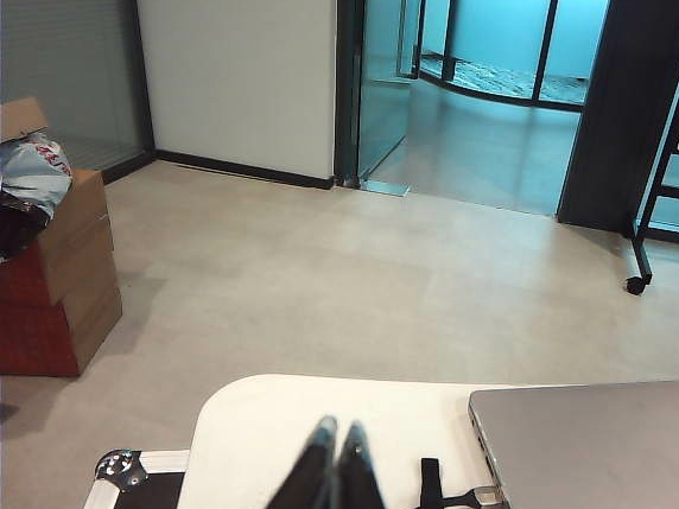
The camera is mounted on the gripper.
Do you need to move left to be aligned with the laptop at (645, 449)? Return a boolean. False
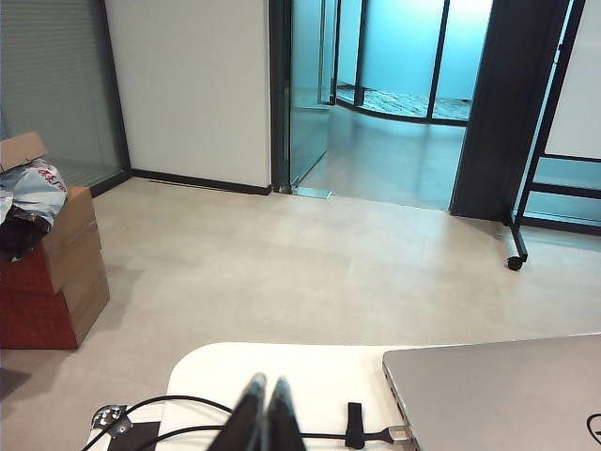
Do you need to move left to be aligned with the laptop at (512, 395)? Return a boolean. False
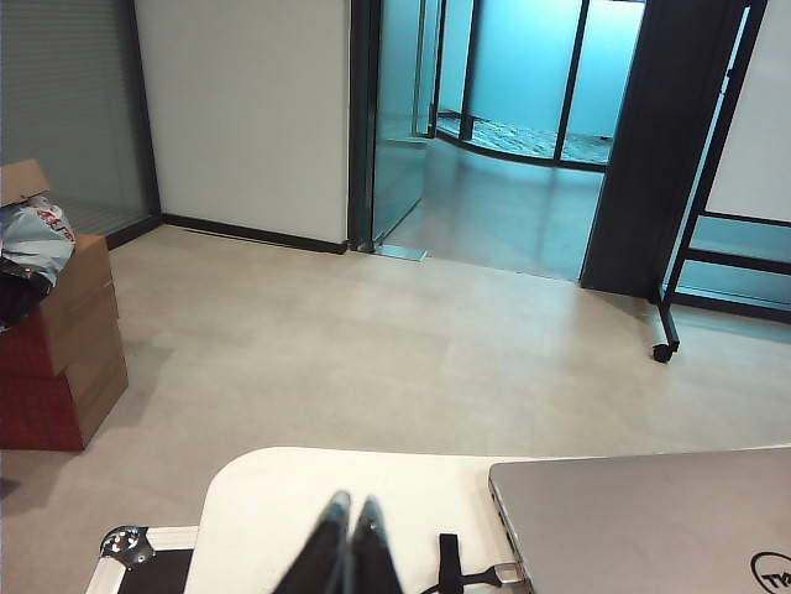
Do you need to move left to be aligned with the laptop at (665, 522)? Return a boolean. False
